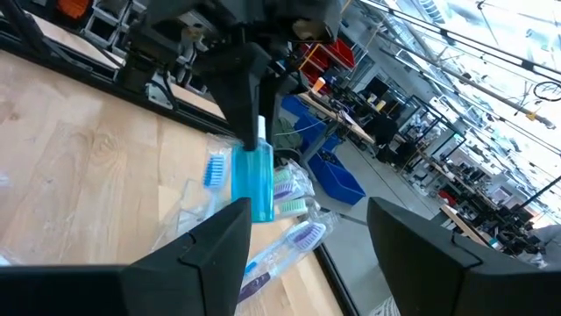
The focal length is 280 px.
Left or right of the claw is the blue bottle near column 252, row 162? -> Left.
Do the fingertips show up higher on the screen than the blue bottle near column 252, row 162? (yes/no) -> No.
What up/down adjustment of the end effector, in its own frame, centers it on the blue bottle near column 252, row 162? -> 3.0 centimetres down.
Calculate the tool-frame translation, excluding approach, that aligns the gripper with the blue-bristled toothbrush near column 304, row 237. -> 1.2 centimetres to the right, 11.6 centimetres down.
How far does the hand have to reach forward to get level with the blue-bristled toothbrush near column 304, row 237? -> 14.0 centimetres.
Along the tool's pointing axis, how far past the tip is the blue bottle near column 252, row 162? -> 12.3 centimetres.
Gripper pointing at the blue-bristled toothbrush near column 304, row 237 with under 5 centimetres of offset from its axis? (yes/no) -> No.
